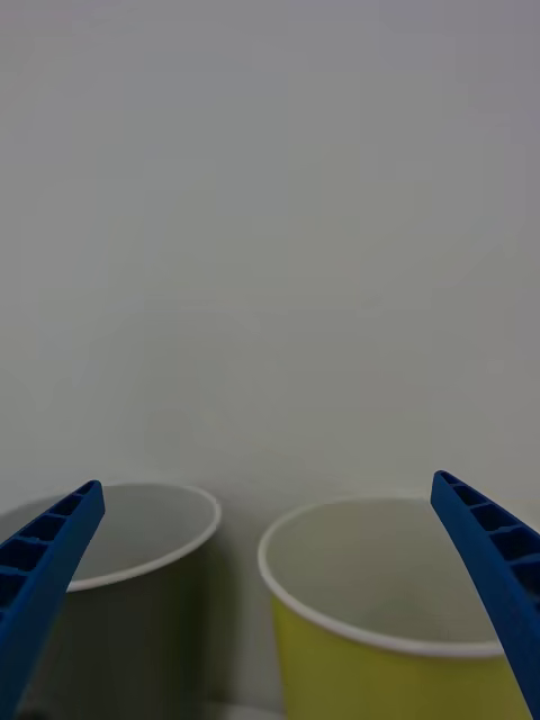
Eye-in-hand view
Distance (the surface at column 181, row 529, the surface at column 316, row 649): 21cm.
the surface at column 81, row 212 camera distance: 45cm.
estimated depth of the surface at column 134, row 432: 45cm.
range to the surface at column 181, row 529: 41cm.
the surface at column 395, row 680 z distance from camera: 21cm.
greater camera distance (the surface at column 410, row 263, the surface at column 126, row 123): The surface at column 126, row 123.
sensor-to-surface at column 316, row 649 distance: 23cm.
